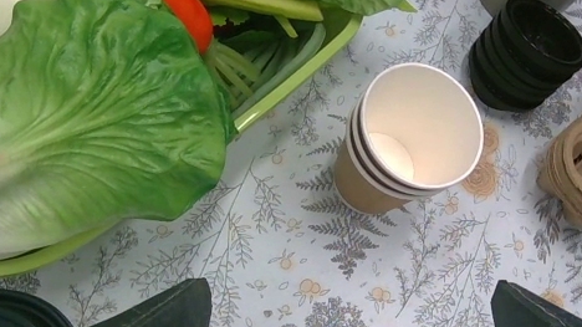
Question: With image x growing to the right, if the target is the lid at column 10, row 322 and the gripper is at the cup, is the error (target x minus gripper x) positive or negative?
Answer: Negative

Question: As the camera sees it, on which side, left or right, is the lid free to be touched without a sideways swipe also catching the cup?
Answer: Left

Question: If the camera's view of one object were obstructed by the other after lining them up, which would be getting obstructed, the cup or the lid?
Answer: The cup

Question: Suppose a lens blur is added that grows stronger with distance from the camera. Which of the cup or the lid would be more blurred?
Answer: The cup

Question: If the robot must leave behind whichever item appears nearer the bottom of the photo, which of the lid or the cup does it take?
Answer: The cup

